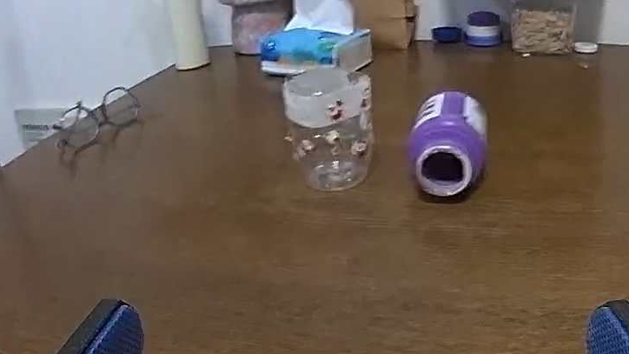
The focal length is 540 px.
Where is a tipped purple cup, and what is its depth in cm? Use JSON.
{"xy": [448, 143], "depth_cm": 40.0}
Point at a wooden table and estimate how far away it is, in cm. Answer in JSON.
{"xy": [374, 303], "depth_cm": 31.9}
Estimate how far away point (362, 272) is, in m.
0.349
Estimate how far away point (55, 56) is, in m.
1.196
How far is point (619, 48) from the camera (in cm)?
81.8
